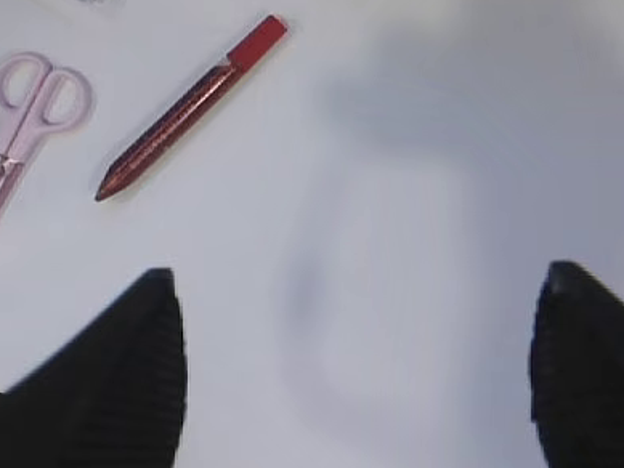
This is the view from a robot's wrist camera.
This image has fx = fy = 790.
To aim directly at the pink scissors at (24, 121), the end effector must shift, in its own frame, down.
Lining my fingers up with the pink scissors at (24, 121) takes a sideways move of 16.8 centimetres to the left.
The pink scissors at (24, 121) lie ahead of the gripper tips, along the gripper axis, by 28.5 centimetres.
